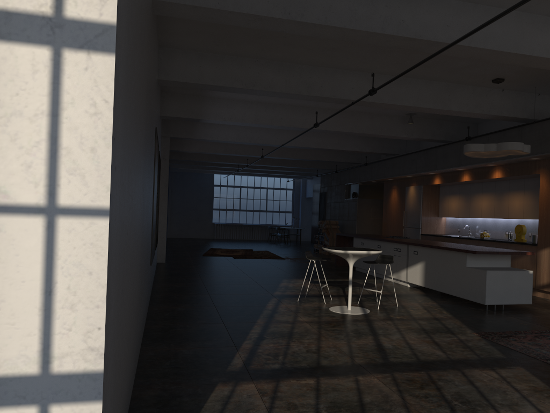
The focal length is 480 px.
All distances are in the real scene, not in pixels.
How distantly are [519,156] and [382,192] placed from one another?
27.4ft

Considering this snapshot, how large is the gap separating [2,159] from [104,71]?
49cm

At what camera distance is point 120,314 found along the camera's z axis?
2.46 meters

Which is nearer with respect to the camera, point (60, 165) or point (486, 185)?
point (60, 165)

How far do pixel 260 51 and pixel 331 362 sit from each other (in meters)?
4.96

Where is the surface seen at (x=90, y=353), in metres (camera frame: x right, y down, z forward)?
(-0.78, 0.52, 1.81)

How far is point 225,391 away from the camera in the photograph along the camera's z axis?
381cm

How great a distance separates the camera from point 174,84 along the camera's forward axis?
7686 millimetres

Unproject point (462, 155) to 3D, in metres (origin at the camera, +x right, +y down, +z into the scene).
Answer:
(3.90, -1.44, 11.09)

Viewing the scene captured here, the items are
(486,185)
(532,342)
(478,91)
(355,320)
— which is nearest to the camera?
(532,342)

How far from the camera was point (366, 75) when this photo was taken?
830cm

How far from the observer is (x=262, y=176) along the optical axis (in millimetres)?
25520

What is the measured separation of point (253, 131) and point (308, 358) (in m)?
9.79

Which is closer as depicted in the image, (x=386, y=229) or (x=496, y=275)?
(x=496, y=275)

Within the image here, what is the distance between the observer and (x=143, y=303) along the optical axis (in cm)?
529

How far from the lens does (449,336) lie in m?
5.90

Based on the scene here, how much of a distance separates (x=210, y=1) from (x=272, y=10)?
63 cm

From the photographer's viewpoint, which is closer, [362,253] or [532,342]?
[532,342]

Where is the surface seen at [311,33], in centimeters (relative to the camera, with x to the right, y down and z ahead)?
(18, -205, 533)

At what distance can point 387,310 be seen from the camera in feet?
24.4

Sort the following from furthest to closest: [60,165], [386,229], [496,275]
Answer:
[386,229] → [496,275] → [60,165]

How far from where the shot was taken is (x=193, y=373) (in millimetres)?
4201

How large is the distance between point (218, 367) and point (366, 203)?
13.4m
